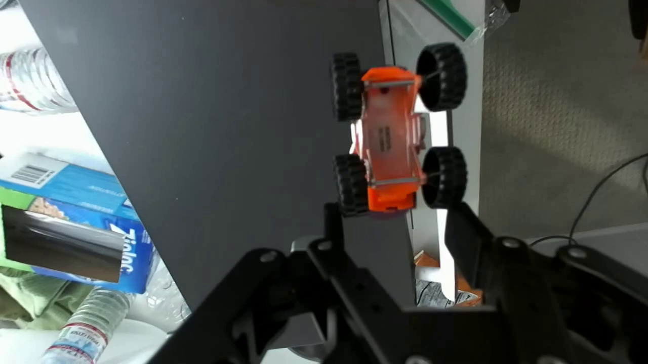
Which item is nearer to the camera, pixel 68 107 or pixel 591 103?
pixel 68 107

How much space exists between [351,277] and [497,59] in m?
1.208

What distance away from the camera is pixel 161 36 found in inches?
8.60

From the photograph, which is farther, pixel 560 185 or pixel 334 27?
pixel 560 185

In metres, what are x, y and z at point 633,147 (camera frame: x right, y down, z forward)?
(1.041, -0.122, 1.259)

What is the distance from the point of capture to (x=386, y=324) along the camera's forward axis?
0.081 m

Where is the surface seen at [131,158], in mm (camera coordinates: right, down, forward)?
(-137, -18, 263)

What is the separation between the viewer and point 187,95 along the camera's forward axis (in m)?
0.236

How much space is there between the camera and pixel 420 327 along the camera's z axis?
3.46 inches

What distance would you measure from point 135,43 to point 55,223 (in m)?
0.363

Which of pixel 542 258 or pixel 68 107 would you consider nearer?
pixel 542 258

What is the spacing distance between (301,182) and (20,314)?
1.872ft

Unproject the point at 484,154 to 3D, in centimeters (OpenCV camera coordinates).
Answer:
(54.4, -10.1, 127.4)

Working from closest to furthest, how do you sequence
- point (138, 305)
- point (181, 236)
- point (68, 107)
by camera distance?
1. point (181, 236)
2. point (68, 107)
3. point (138, 305)

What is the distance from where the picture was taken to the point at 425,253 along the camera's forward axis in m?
0.543

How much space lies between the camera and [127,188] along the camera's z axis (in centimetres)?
27.5

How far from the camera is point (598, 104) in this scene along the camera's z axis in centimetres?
118.4

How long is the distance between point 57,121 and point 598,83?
1.382m

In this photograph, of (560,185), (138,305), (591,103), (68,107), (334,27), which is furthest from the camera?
(560,185)

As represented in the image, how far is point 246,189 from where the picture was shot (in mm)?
271

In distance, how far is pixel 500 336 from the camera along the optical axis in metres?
0.086

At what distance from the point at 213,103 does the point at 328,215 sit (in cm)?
13.1

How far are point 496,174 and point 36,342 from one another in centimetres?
131.3
